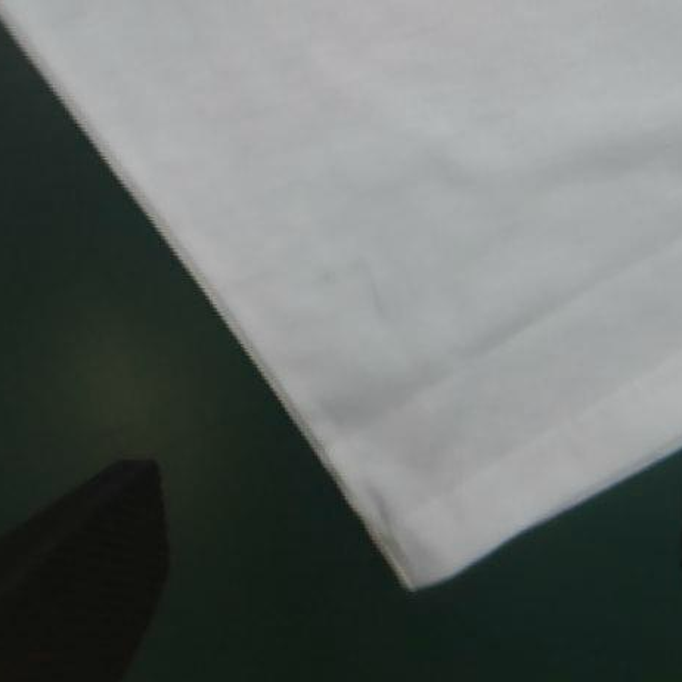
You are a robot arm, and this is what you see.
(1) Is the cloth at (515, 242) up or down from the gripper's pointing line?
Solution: up
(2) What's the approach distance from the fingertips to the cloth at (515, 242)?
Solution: 9.3 cm
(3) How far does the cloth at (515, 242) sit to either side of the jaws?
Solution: right by 2.5 cm
